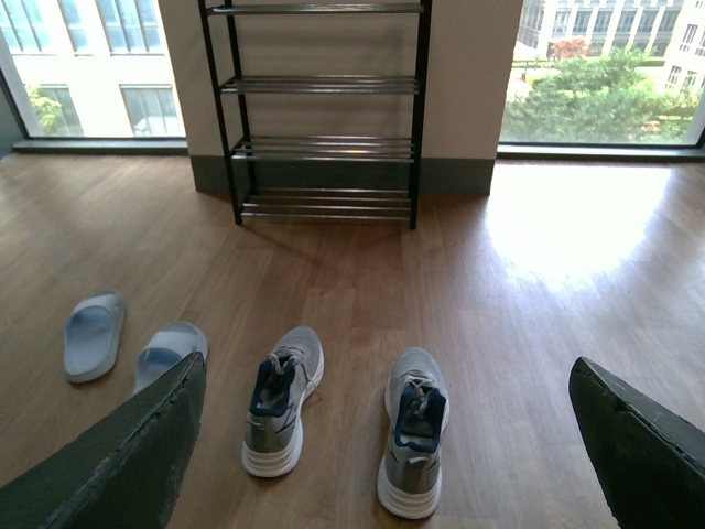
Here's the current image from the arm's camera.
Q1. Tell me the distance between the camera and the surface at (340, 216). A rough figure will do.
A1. 1233 mm

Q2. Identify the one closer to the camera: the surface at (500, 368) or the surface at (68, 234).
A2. The surface at (500, 368)

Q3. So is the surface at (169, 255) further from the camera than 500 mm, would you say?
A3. Yes

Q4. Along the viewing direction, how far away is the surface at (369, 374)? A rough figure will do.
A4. 768 mm

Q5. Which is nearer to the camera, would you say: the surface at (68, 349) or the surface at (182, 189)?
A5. The surface at (68, 349)

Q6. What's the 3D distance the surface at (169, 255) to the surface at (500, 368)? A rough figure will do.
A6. 822 mm

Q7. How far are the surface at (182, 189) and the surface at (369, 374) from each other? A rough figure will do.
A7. 1025 mm

